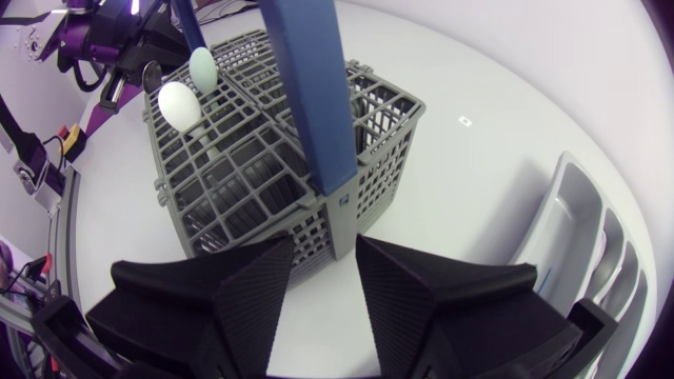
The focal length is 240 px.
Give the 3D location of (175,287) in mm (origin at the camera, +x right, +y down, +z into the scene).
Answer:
(-30, 22, 37)

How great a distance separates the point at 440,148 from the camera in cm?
25.8

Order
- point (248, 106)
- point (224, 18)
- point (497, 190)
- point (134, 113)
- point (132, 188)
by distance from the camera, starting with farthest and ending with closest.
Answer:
1. point (224, 18)
2. point (134, 113)
3. point (132, 188)
4. point (497, 190)
5. point (248, 106)

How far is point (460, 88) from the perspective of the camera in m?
0.323

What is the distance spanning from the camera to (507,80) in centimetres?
33.9

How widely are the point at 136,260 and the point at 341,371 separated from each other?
25.6 cm

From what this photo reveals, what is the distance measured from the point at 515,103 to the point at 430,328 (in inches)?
16.72

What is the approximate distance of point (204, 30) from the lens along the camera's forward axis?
662 millimetres

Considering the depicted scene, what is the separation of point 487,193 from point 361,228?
5.93 inches

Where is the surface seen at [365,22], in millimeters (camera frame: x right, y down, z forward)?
(96, -385, 500)

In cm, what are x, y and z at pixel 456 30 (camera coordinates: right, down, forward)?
(30.5, -34.8, 42.6)

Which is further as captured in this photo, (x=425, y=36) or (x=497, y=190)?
(x=425, y=36)

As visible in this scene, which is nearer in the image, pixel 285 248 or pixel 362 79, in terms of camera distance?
pixel 285 248

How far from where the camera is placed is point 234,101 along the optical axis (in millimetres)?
149

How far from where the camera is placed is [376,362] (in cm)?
14.6

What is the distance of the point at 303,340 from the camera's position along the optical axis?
6.39 inches

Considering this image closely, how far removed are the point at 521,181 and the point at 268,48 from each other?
31.4cm

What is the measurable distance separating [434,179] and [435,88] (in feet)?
0.564

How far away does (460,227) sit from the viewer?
7.99 inches

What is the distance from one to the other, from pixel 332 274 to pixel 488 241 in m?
0.154

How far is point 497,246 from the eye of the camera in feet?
0.608

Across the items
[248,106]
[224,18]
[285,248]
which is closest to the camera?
[285,248]

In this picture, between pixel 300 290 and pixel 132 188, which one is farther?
pixel 132 188
